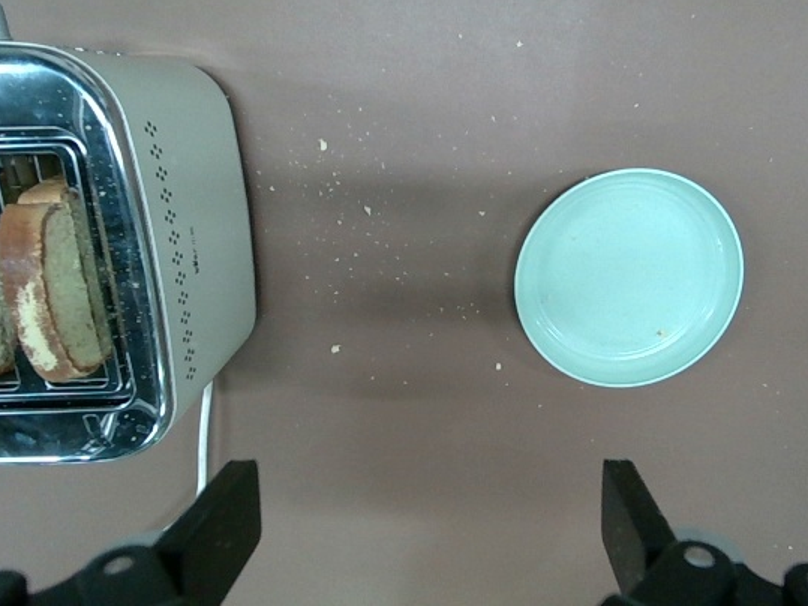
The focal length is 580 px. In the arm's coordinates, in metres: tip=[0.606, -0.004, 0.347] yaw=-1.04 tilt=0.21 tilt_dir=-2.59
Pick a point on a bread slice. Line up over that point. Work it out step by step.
Bread slice: pixel (47, 261)
Spot straight below the gripper: (454, 205)
Gap right in the image ≈ -0.198 m
Gap up in the image ≈ 0.024 m (measured in the arm's xy plane; from this camera angle, the point appears below the landing spot)
Image right, in the arm's axes = (cos(yaw), sin(yaw)) = (cos(-1.04), sin(-1.04)) = (0.506, -0.862)
Image up, in the arm's axes = (-sin(yaw), cos(yaw)) = (0.862, 0.506)
Move = gap right × image right + gap up × image up = -0.198 × (0.506, -0.862) + 0.024 × (0.862, 0.506) = (-0.080, 0.183) m
New position = tip + move = (0.606, -0.004) + (-0.080, 0.183) = (0.526, 0.179) m
Distance to move = √((-0.080)² + 0.183²) = 0.200 m
Lined up already (within 0.02 m)? 0.200 ≥ 0.02, so no
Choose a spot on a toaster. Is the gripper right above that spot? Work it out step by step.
Toaster: pixel (137, 129)
Spot straight below the gripper: (454, 205)
Gap right in the image ≈ -0.173 m
Gap up in the image ≈ 0.082 m
Image right, in the arm's axes = (cos(yaw), sin(yaw)) = (cos(-1.04), sin(-1.04)) = (0.506, -0.862)
Image up, in the arm's axes = (-sin(yaw), cos(yaw)) = (0.862, 0.506)
Move = gap right × image right + gap up × image up = -0.173 × (0.506, -0.862) + 0.082 × (0.862, 0.506) = (-0.017, 0.191) m
New position = tip + move = (0.606, -0.004) + (-0.017, 0.191) = (0.589, 0.187) m
Distance to move = √((-0.017)² + 0.191²) = 0.192 m
Lined up (within 0.02 m)? 0.192 ≥ 0.02, so no
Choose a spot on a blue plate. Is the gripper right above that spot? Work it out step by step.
Blue plate: pixel (630, 275)
Spot straight below the gripper: (454, 205)
Gap right in the image ≈ 0.154 m
Gap up in the image ≈ -0.065 m
Image right, in the arm's axes = (cos(yaw), sin(yaw)) = (cos(-1.04), sin(-1.04)) = (0.506, -0.862)
Image up, in the arm's axes = (-sin(yaw), cos(yaw)) = (0.862, 0.506)
Move = gap right × image right + gap up × image up = 0.154 × (0.506, -0.862) + (-0.065) × (0.862, 0.506) = (0.022, -0.166) m
New position = tip + move = (0.606, -0.004) + (0.022, -0.166) = (0.628, -0.170) m
Distance to move = √(0.022² + (-0.166)²) = 0.167 m
Lined up (within 0.02 m)? 0.167 ≥ 0.02, so no
